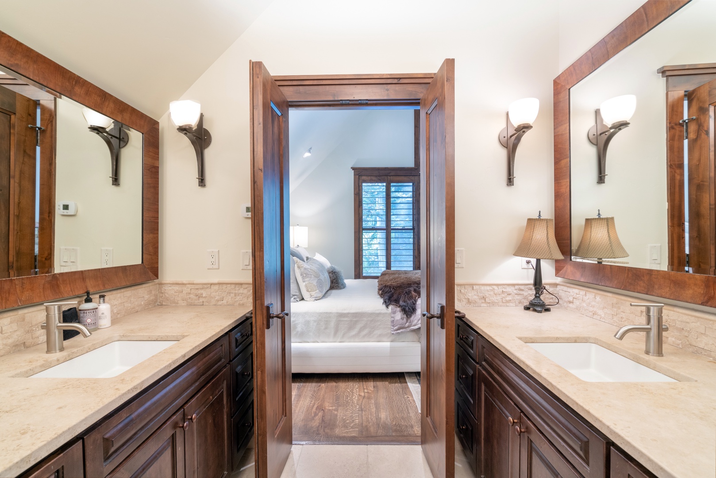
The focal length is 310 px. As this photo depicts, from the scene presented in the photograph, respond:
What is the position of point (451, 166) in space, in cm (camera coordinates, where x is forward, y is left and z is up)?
(133, -41, 32)

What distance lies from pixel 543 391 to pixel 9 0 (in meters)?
2.29

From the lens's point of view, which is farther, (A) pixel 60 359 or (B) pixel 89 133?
(B) pixel 89 133

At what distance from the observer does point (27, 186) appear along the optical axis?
1180 millimetres

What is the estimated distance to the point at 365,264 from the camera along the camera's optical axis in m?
5.68

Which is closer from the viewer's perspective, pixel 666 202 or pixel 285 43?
pixel 666 202

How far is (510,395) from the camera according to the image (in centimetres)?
118

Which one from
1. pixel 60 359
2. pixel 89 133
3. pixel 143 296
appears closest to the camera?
pixel 60 359

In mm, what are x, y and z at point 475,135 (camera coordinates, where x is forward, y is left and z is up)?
(1949, -751, 660)

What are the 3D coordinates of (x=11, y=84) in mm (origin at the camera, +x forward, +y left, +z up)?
(1146, 1295, 578)

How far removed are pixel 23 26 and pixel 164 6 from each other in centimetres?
58

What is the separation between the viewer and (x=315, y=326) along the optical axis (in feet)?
8.81

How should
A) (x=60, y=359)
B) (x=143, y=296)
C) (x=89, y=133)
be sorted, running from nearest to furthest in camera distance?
(x=60, y=359) < (x=89, y=133) < (x=143, y=296)

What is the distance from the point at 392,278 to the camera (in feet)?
10.7

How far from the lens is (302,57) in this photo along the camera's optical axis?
6.37 feet

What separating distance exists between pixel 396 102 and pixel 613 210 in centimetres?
125

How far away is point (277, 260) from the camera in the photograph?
1.60 metres

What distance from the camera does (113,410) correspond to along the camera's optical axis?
0.83 metres

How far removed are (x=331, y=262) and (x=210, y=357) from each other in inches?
172

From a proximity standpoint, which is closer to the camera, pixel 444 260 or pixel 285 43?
pixel 444 260

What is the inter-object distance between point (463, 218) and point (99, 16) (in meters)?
2.10

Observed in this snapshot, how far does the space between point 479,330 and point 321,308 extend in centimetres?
155

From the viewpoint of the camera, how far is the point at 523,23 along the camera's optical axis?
1938 mm
